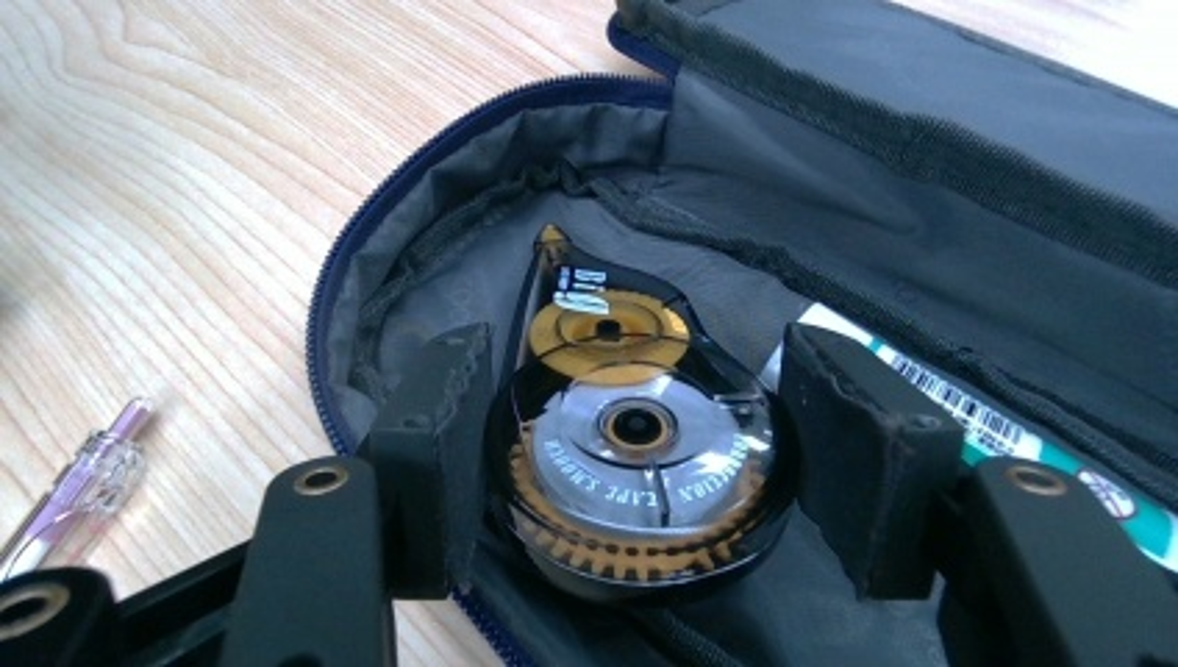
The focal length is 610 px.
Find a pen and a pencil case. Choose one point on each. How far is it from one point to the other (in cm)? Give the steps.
Pen: at (68, 521), depth ≈ 14.6 cm
Pencil case: at (865, 173), depth ≈ 13.5 cm
Difference across the image ≈ 20.6 cm
Depth difference = 14.6 - 13.5 = 1.1 cm
Distance = sqrt(difference across the image^2 + depth difference^2) = sqrt(20.6^2 + 1.1^2) = 20.6 cm
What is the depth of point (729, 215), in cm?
16.2
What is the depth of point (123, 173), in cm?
20.7
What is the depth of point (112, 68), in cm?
23.6
